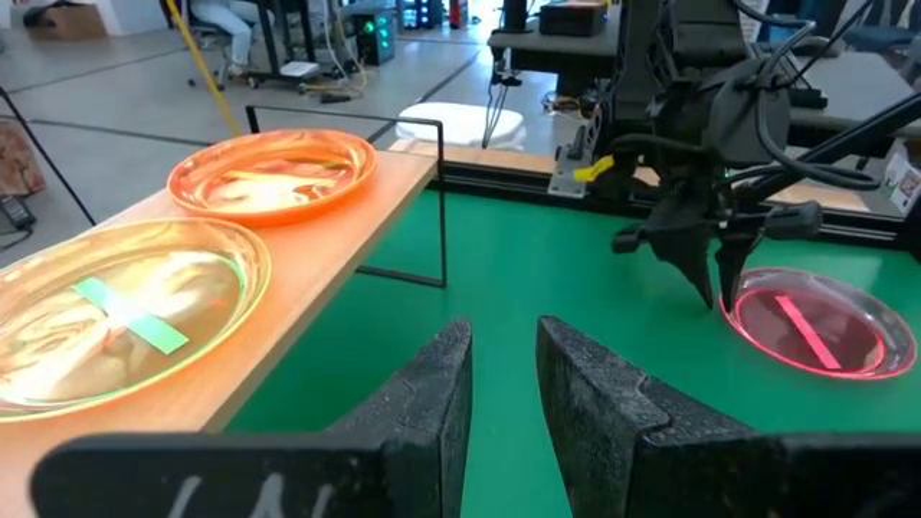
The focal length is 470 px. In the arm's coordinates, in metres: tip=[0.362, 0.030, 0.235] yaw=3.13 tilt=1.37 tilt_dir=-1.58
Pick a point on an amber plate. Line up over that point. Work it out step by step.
Amber plate: pixel (130, 300)
Spot straight below the gripper: below the image
Offset right in the image: about -0.202 m
Offset up in the image: about 0.130 m
Image right, in the arm's axes = (cos(yaw), sin(yaw)) = (cos(3.13), sin(3.13)) = (-1.000, 0.012)
Image up, in the arm's axes = (-sin(yaw), cos(yaw)) = (-0.012, -1.000)
Move = offset right * image right + offset up * image up = -0.202 * (-1.000, 0.012) + 0.130 * (-0.012, -1.000) = (0.200, -0.132) m
Goal = tip + move = (0.362, 0.030) + (0.200, -0.132) = (0.562, -0.102) m
Length of the move = sqrt(0.200^2 + (-0.132)^2) = 0.240 m
Lined up before the move (within 0.02 m)? 0.240 >= 0.02, so no
